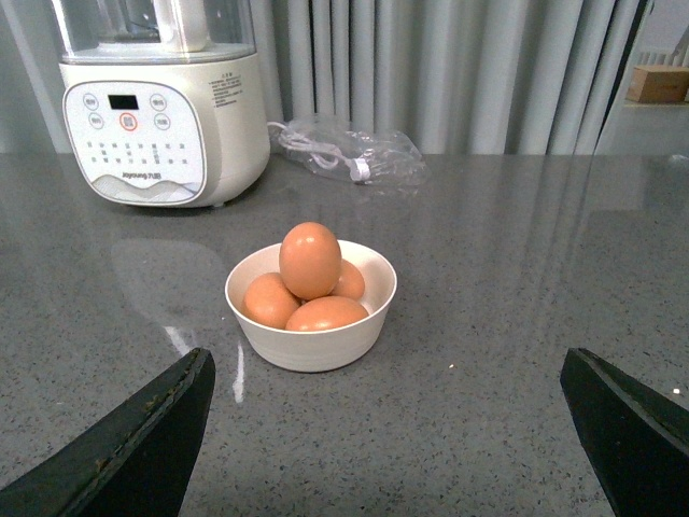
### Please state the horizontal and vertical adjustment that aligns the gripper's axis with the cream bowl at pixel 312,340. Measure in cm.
Move 3 cm left and 10 cm down.

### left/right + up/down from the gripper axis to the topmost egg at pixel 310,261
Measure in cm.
It's 3 cm left and 7 cm down.

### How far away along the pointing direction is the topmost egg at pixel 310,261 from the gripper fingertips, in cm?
About 17 cm along the axis.

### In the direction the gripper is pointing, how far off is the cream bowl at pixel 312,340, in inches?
Still 5 in.

